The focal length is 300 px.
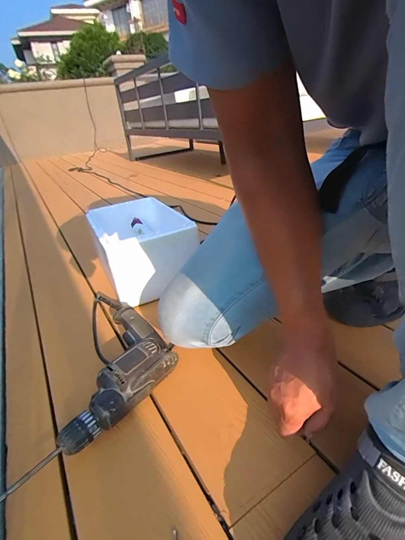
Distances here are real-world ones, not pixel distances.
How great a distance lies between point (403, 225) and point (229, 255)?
0.960ft

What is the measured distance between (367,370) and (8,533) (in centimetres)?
64.2

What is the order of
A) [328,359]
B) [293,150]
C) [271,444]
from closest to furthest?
[293,150], [328,359], [271,444]

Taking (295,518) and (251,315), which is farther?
(251,315)

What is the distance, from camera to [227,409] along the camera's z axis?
45.5 cm

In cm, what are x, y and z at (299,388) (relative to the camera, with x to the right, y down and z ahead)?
(11.5, 14.1, 35.3)

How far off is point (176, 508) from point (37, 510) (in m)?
0.16

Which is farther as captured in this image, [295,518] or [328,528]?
[295,518]

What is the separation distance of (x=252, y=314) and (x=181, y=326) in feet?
0.36

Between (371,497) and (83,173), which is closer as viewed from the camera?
(371,497)

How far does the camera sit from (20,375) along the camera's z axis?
549 millimetres

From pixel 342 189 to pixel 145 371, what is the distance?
1.246 feet

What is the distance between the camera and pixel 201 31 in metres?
0.24

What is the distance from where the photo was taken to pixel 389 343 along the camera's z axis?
0.62 meters

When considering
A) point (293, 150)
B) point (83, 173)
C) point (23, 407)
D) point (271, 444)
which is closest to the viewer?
point (293, 150)

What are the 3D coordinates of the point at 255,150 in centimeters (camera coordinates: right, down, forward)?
(5.6, -12.5, 31.0)

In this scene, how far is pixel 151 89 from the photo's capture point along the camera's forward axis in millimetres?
2119

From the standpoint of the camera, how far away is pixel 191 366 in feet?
1.74

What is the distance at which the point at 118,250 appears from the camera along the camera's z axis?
0.64 metres

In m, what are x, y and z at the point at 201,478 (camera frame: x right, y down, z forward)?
(-0.001, 0.266, 0.377)

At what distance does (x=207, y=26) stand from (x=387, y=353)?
651 millimetres

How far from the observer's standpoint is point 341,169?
0.36 meters

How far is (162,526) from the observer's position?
33.7cm
